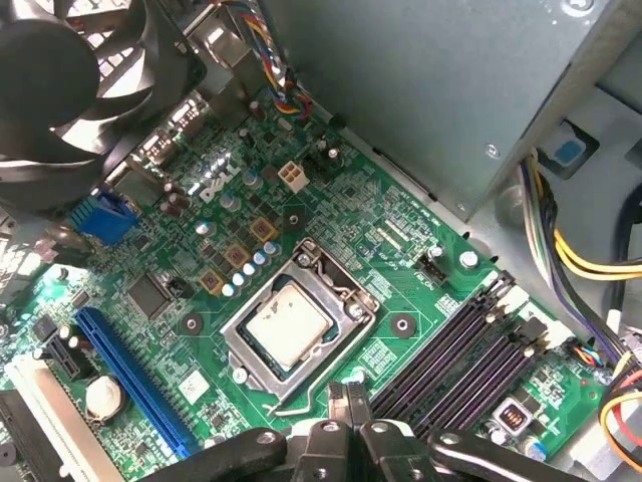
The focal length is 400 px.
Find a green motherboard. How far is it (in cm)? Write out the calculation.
Pixel: (355, 211)
Opposite edges: (129, 196), (323, 386)
Apparent size = √((323 − 129)² + (386 − 196)²) = 272 px
Actual size ≈ 13.8 cm
Depth = focal length × actual size / apparent size = 400 × 13.8 / 272 = 20.3 cm
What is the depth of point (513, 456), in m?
0.093
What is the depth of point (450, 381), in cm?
17.4
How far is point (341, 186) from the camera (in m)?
0.205
